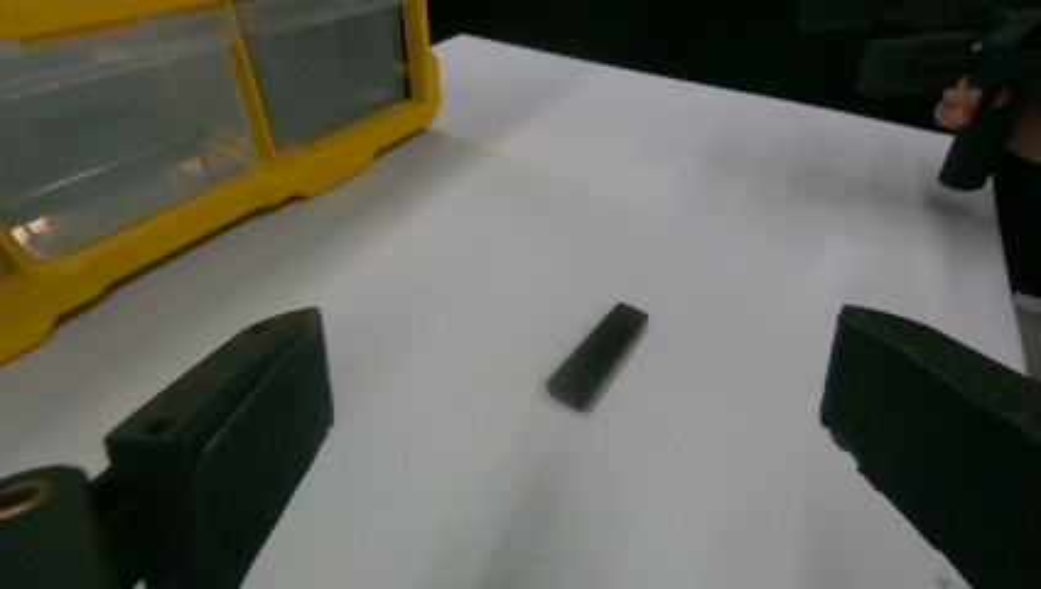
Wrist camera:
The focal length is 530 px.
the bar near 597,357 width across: 0.016 m
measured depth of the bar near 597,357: 0.219 m
